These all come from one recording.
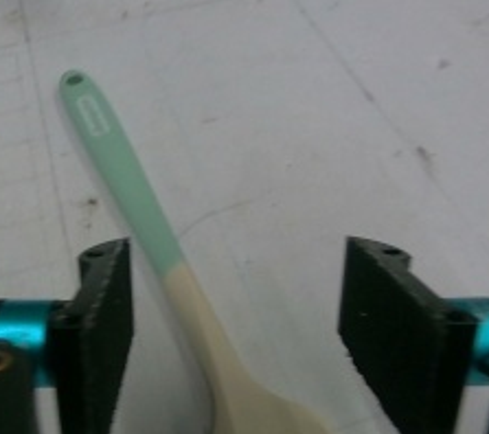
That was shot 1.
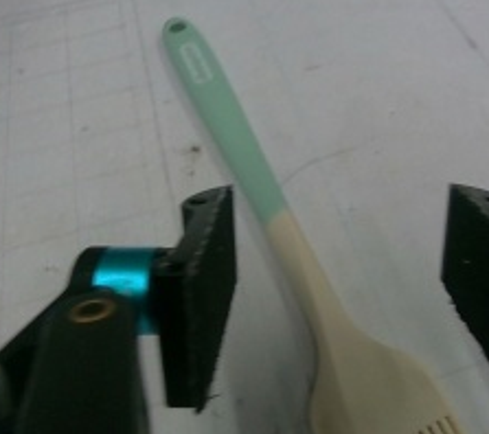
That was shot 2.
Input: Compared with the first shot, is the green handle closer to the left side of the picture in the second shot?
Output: no
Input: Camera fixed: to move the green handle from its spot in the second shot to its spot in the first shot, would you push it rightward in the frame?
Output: no
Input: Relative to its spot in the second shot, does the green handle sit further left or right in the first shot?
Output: left
